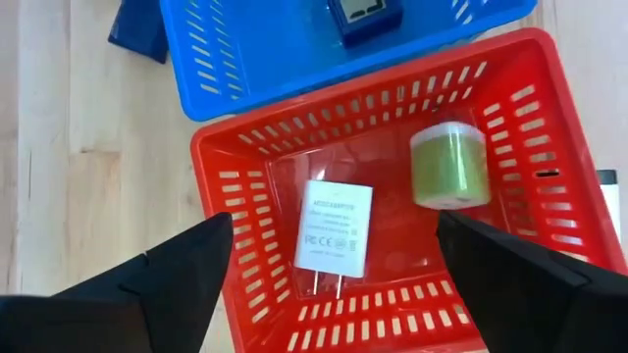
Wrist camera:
<question>Trimming the picture strip by strip from its bottom, does the pale green plug survive longer than the white charger? Return JSON.</question>
<answer>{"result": "yes"}</answer>
<question>Would a coin placed midway between the pale green plug and the white charger be on the right of the white charger in the photo? Return JSON.</question>
<answer>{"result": "yes"}</answer>
<question>Viewed in portrait after a clockwise quarter-turn, does the pale green plug lie toward the top or bottom? Return JSON.</question>
<answer>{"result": "bottom"}</answer>
